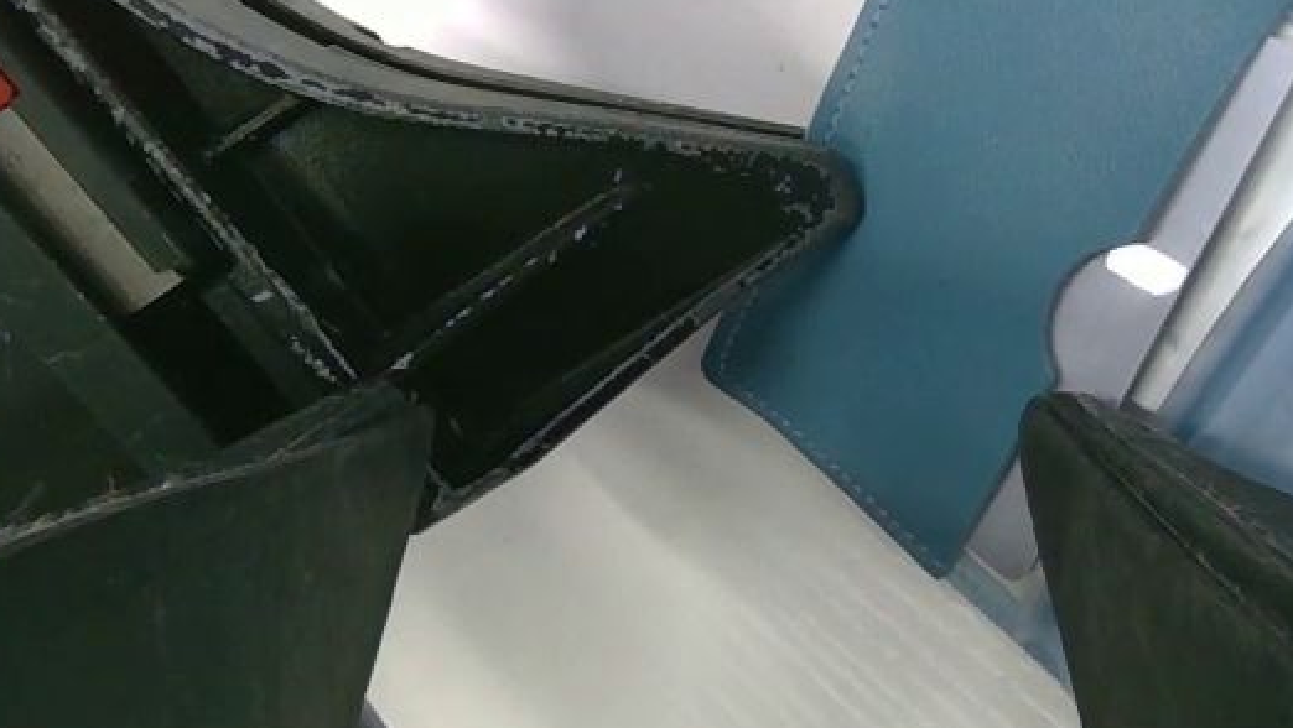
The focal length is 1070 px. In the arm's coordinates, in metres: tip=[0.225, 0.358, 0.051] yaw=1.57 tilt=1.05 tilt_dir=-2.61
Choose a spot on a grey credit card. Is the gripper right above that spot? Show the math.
Grey credit card: at (1123, 290)
Where the gripper would land: (879, 389)
Offset right in the picture ≈ 0.041 m
Offset up in the picture ≈ 0.017 m
Picture right, in the arm's axes = (cos(yaw), sin(yaw)) = (cos(1.57), sin(1.57)) = (0.001, 1.000)
Picture up, in the arm's axes = (-sin(yaw), cos(yaw)) = (-1.000, 0.001)
Move = offset right × picture right + offset up × picture up = 0.041 × (0.001, 1.000) + 0.017 × (-1.000, 0.001) = (-0.017, 0.041) m
Target = tip + move = (0.225, 0.358) + (-0.017, 0.041) = (0.208, 0.399) m
Length of the move = √((-0.017)² + 0.041²) = 0.044 m
Lined up (within 0.02 m)? 0.044 ≥ 0.02, so no
